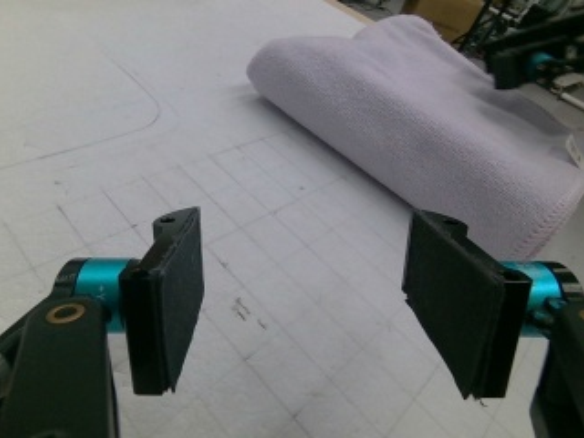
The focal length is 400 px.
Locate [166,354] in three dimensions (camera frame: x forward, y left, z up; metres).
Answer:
(0.072, 0.023, -0.025)

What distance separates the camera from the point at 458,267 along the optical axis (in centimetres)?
8.2

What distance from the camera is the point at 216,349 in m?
0.133

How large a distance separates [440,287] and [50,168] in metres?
0.164

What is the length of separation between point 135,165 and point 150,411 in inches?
4.48

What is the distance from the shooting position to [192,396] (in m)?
0.120

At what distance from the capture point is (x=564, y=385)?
67 mm

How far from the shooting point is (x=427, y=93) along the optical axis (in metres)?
0.245

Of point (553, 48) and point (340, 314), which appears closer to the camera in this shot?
point (340, 314)

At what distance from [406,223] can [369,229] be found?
0.084 feet

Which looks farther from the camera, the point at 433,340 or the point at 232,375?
the point at 232,375

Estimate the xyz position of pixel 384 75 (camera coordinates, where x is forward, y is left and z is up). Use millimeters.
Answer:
(235, -53, 84)

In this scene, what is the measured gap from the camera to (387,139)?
21.4cm

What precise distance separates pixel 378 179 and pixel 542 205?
0.257ft

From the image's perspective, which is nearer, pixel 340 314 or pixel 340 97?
pixel 340 314

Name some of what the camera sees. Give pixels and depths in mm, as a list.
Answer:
- towel (427, 119): 207 mm

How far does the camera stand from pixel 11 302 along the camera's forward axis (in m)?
0.122

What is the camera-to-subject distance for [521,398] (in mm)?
159
